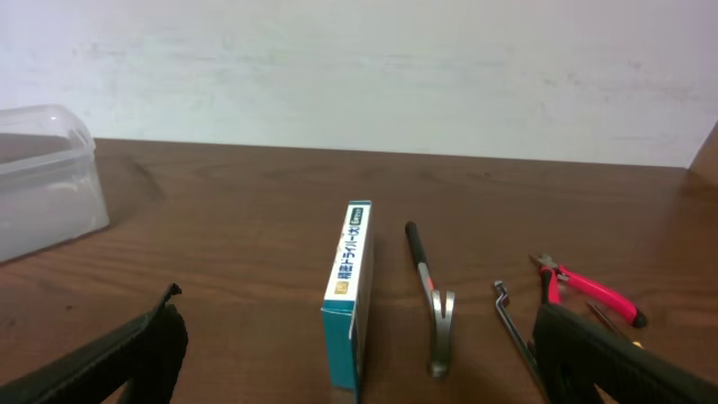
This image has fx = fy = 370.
- need to line the fingers up with the container at (x=53, y=209), which way, left or right?
- Left
- How far does the blue-and-white box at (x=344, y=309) sit from the gripper fingertips? I need it in centimetres.
- 12.9 cm
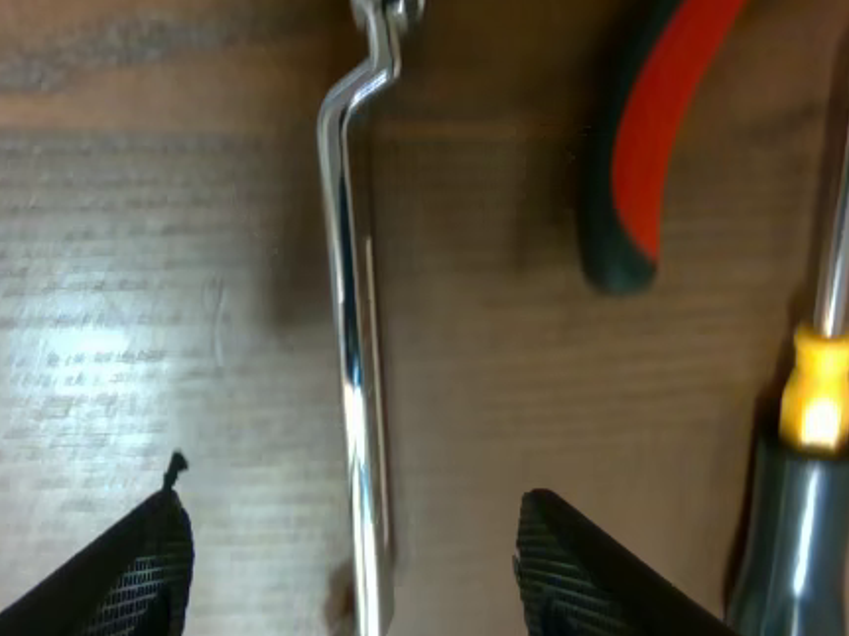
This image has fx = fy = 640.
- need to line the fingers up with the yellow-and-black screwdriver, which way, left or right?
- Right
- How far does the thin silver shaft at (x=840, y=245) sit from the gripper fingertips? I need it in centimetres.
- 10.9 cm
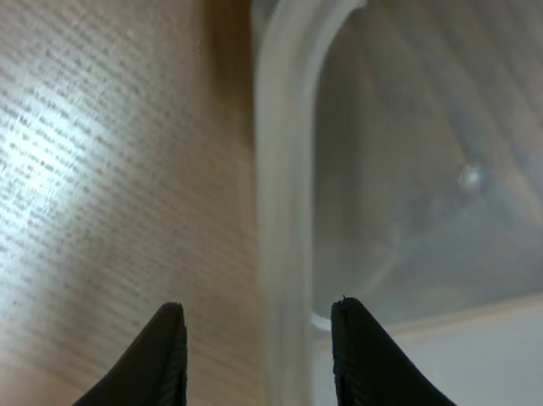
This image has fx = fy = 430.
- need to line the fingers up with the container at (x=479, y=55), which way, left or right?
- Right
